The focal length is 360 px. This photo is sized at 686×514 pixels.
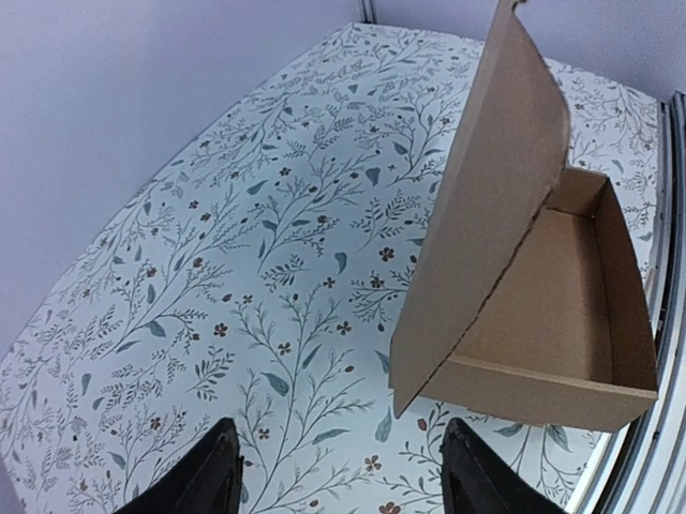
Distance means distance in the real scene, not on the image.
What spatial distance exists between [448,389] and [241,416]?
7.92 inches

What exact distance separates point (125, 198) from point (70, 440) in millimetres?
387

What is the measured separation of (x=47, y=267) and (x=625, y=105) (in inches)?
39.02

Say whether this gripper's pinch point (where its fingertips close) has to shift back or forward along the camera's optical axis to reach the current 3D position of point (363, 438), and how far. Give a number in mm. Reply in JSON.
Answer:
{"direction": "forward", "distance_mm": 196}

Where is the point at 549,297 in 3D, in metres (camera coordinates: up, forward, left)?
(-0.043, 0.299, -0.194)

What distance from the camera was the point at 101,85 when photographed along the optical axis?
419 mm

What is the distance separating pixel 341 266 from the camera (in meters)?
0.392

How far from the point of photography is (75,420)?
33.8 centimetres

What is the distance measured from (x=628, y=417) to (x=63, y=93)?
69.8 cm

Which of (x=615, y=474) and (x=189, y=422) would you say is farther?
(x=189, y=422)

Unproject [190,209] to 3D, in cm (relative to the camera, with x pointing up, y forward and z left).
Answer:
(6.0, 49.4, 21.5)

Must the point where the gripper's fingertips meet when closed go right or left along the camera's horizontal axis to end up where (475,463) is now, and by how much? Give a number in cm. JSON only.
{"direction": "right", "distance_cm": 3.0}

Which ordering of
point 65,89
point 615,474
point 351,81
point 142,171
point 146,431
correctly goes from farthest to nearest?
point 351,81 → point 142,171 → point 65,89 → point 146,431 → point 615,474

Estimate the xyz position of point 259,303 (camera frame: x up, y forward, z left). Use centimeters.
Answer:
(-5.7, 38.5, 8.6)

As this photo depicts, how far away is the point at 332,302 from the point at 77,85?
0.464 m

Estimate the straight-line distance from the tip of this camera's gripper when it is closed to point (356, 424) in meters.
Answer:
0.228

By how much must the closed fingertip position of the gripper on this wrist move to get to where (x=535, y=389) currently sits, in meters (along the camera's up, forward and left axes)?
(-0.032, 0.098, -0.119)

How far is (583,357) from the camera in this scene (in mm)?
248

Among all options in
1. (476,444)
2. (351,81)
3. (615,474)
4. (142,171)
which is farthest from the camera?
(351,81)

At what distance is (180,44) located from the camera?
492 mm

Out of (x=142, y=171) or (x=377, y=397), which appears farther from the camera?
(x=142, y=171)

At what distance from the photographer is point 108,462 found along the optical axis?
30.5 centimetres

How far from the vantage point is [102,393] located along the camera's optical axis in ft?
1.161

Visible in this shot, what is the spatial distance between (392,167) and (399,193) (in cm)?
4.6

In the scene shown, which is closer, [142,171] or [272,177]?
[272,177]

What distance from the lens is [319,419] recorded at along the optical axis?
0.305 metres

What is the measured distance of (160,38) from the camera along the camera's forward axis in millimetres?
458
